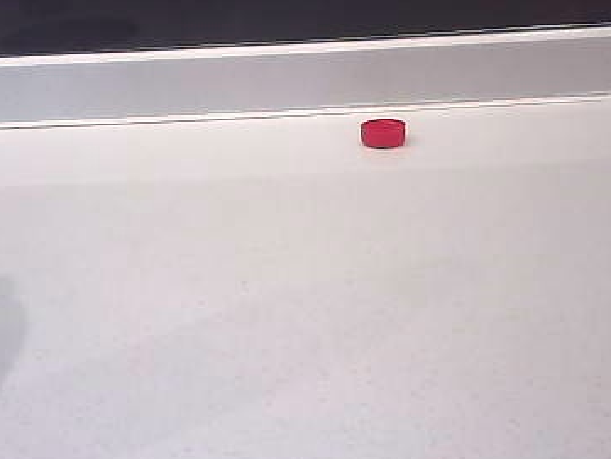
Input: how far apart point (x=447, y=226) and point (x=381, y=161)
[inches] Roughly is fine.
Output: 4
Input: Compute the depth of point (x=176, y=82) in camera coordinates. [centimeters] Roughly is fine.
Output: 64
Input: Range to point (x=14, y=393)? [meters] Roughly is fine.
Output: 0.31
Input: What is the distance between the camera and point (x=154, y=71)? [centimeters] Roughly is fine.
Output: 63
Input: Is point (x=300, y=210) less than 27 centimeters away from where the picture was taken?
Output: no
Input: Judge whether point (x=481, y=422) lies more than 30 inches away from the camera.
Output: no
